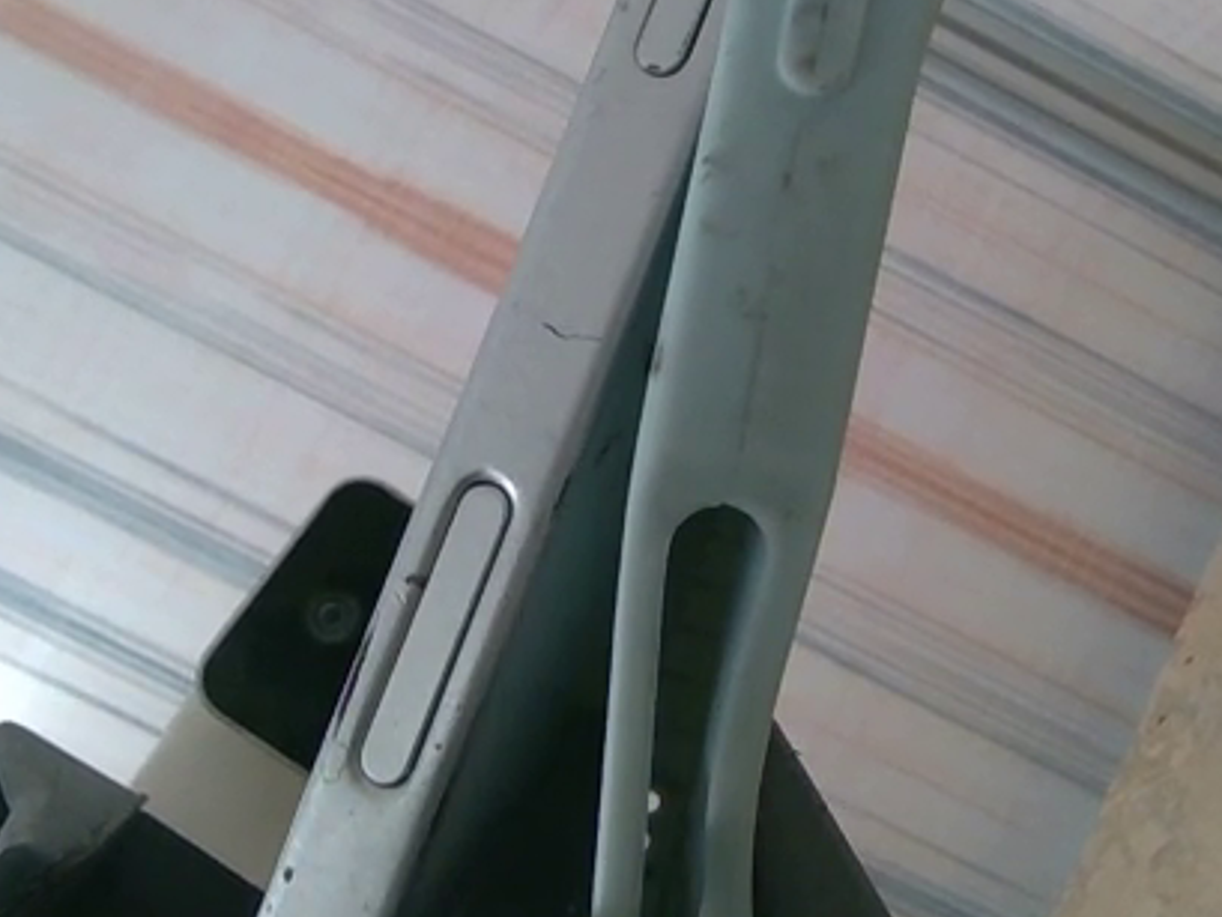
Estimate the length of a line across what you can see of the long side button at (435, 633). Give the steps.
Real span ≈ 2.1 cm
Edges: (376, 783), (492, 489)
Span in pixels = sqrt((492 - 376)^2 + (783 - 489)^2) = 316 px
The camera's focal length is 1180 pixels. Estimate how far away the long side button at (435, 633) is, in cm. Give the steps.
Depth = focal length * real span / span in pixels = 1180 * 2.1 / 316 = 7.8 cm
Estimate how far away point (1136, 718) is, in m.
0.715
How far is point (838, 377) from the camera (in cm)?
6.3
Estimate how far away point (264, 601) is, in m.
0.174
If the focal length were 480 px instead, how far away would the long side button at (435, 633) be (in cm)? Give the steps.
Depth = focal length * real span / span in pixels = 480 * 2.1 / 316 = 3.2 cm
